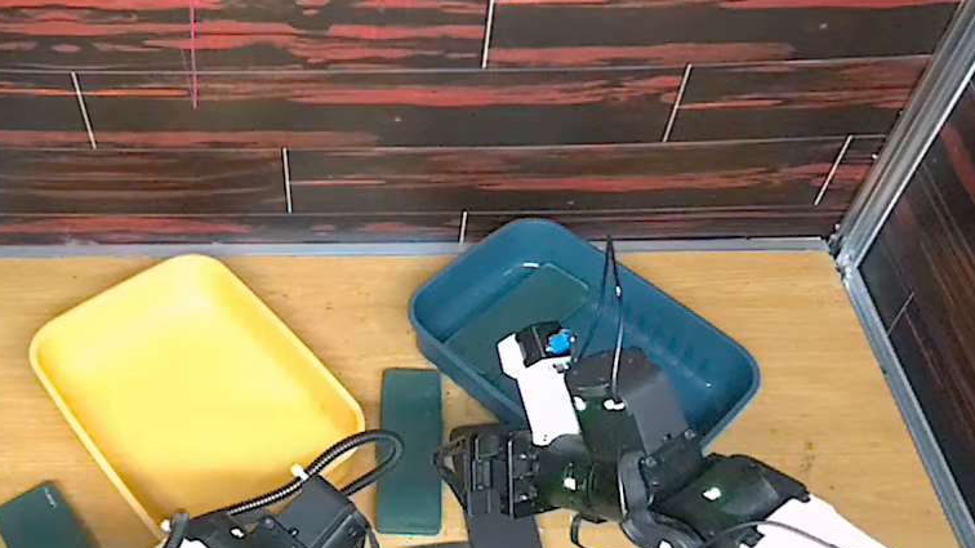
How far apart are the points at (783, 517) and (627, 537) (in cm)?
9.6
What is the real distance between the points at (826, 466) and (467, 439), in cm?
52.1
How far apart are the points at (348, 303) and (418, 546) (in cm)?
34.0
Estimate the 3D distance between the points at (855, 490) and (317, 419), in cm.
58.1
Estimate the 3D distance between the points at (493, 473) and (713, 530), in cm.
19.5
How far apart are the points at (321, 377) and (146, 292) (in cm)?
24.7
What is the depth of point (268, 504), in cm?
72.0
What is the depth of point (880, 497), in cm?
99.7
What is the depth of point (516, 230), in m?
1.150
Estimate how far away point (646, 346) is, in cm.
111.9
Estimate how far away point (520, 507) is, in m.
0.719
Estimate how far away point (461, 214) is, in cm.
121.3
